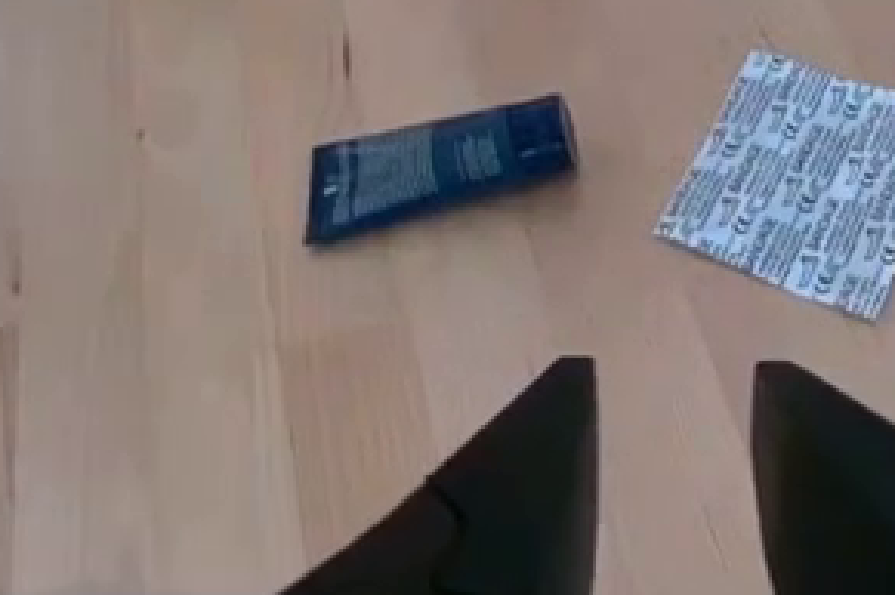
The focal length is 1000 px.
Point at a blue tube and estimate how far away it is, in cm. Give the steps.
Position in the image: (393, 177)
Edge pixels: (308, 198), (572, 132)
Apparent size = √((572 - 308)² + (198 - 132)²) = 272 px
Actual size ≈ 10.3 cm
Distance from the camera = focal length · actual size / apparent size = 1000 · 10.3 / 272 = 37.9 cm
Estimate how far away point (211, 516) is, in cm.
32.1
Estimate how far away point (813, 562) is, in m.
0.085
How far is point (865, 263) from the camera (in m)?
0.341
